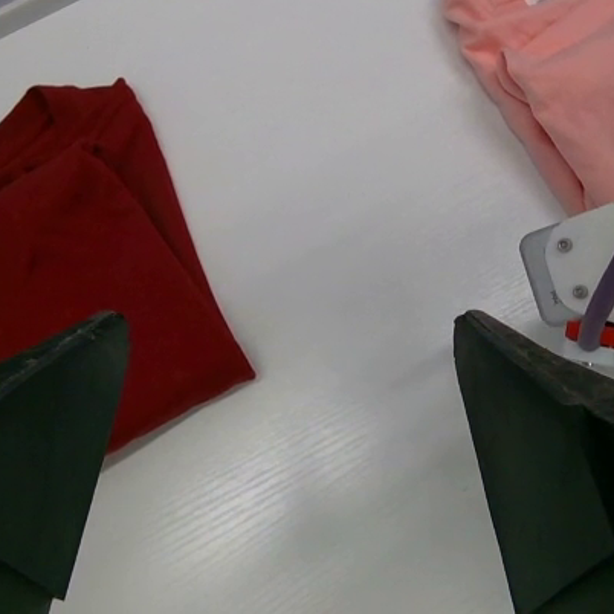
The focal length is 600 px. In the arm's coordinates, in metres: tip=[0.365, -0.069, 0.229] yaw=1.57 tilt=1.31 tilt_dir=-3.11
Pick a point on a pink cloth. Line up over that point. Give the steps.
Pink cloth: at (590, 71)
Going straight down, the gripper lands at: (340, 432)
Offset right in the image ≈ 0.164 m
Offset up in the image ≈ 0.210 m
Image right, in the arm's axes = (cos(yaw), sin(yaw)) = (cos(1.57), sin(1.57)) = (0.001, 1.000)
Image up, in the arm's axes = (-sin(yaw), cos(yaw)) = (-1.000, 0.001)
Move = offset right * image right + offset up * image up = 0.164 * (0.001, 1.000) + 0.210 * (-1.000, 0.001) = (-0.210, 0.164) m
New position = tip + move = (0.365, -0.069) + (-0.210, 0.164) = (0.155, 0.095) m
Distance to move = sqrt((-0.210)^2 + 0.164^2) = 0.266 m
Lined up before the move (within 0.02 m)? 0.266 >= 0.02, so no
